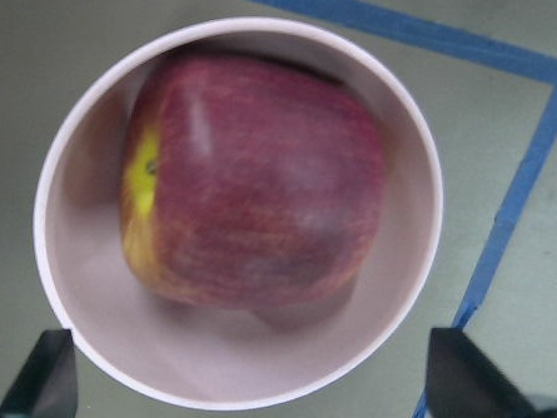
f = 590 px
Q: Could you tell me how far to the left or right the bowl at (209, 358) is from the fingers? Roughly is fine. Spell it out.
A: left by one centimetre
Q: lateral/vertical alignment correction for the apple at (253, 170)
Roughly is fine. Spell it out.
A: right by zero centimetres, up by five centimetres
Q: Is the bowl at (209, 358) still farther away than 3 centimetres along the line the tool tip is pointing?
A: yes
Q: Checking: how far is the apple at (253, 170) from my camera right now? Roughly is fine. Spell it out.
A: fifteen centimetres
